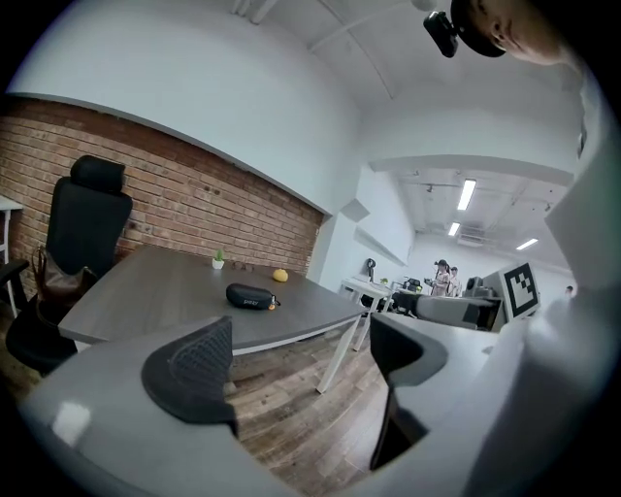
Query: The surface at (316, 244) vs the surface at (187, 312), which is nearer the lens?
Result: the surface at (187, 312)
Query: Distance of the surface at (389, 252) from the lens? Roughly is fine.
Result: 325 cm
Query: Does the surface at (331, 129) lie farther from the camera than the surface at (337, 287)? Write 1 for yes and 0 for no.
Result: 0
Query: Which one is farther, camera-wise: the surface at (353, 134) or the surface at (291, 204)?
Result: the surface at (353, 134)
